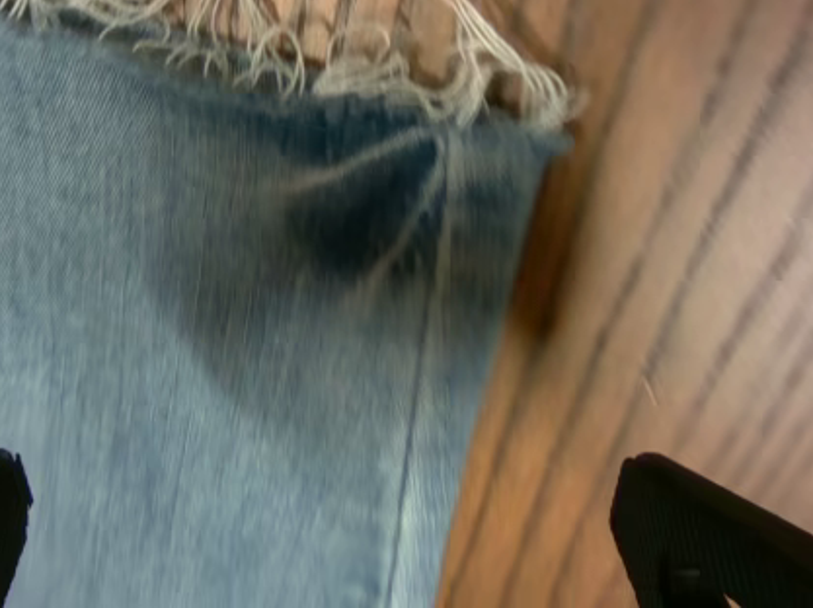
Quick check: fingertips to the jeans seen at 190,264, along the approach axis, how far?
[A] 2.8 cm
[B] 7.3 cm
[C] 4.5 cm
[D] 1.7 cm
C
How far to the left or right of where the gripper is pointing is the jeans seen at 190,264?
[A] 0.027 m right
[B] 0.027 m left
B
